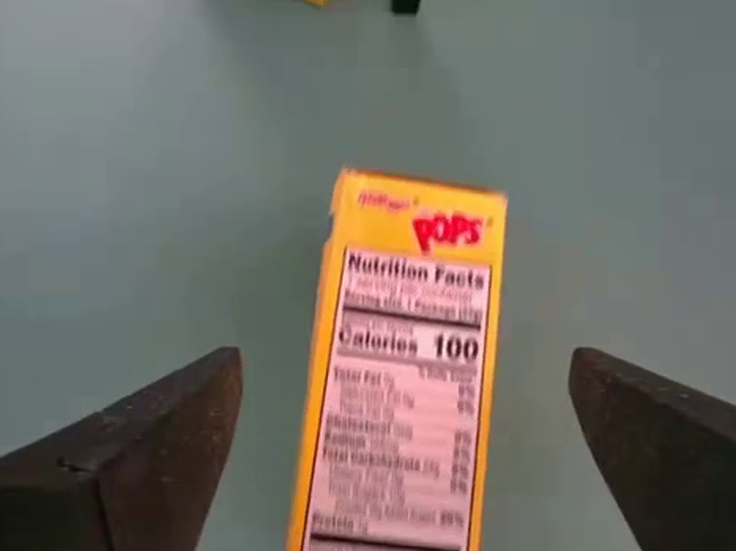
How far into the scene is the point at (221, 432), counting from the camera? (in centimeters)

9.4 centimeters.

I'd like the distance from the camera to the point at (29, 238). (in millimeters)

195 millimeters.

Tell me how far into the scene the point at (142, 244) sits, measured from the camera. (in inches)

7.8 inches.

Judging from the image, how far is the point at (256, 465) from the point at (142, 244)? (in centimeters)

9.5 centimeters.

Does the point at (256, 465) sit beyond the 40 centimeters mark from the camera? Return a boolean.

False

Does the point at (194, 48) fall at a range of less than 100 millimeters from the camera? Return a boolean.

False

